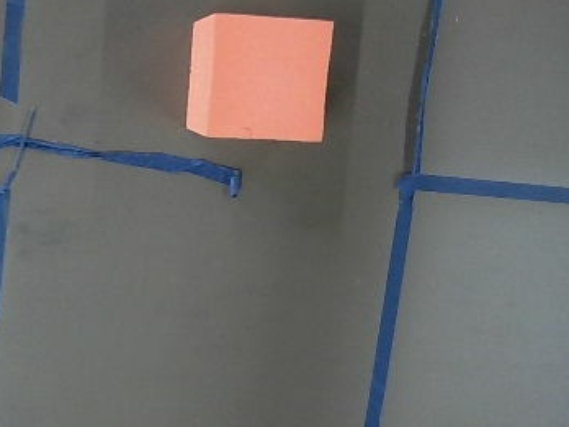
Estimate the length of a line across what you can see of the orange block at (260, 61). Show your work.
True size ~ 5.9 cm
Opposite edges: (255, 138), (264, 17)
Apparent size = sqrt((264 - 255)**2 + (138 - 17)**2) = 121 px
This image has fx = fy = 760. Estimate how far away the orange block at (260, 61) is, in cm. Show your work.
Depth = focal length * true size / apparent size = 760 * 5.9 / 121 = 37.1 cm
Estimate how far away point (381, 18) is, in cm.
43.7
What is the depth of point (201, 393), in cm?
45.4
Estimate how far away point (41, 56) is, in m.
0.415
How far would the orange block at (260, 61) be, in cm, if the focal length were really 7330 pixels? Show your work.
Depth = focal length * true size / apparent size = 7330 * 5.9 / 121 = 357.4 cm
